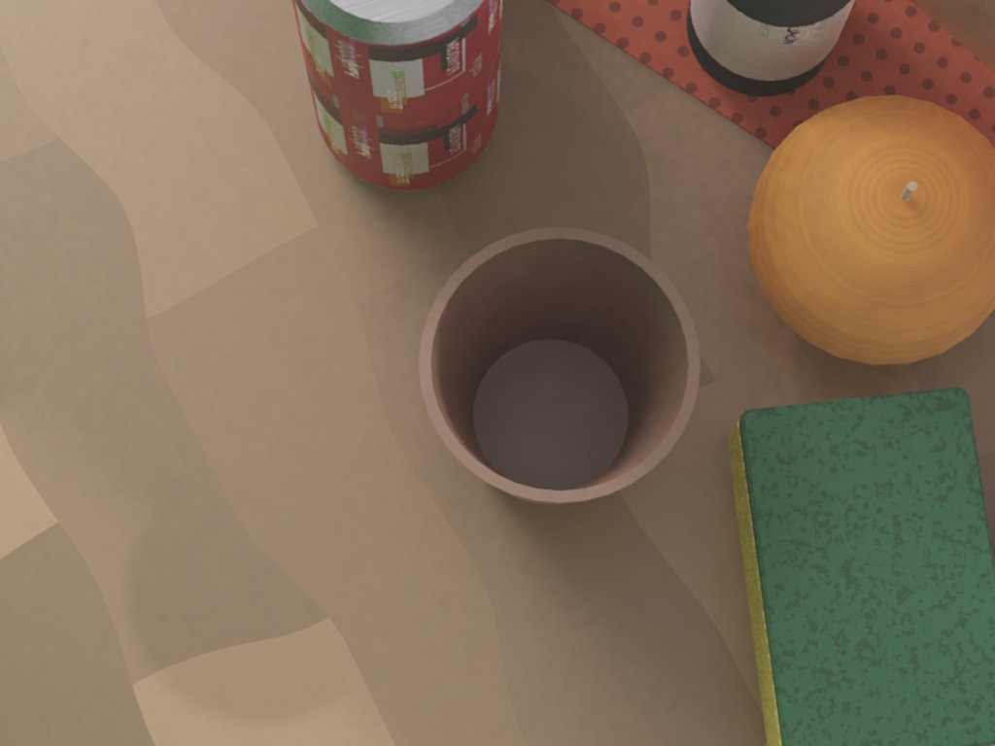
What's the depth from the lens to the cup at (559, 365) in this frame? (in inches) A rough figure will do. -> 27 in
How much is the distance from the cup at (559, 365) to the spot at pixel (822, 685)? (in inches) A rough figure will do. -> 5 in
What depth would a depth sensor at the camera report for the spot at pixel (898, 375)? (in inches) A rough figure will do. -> 27 in
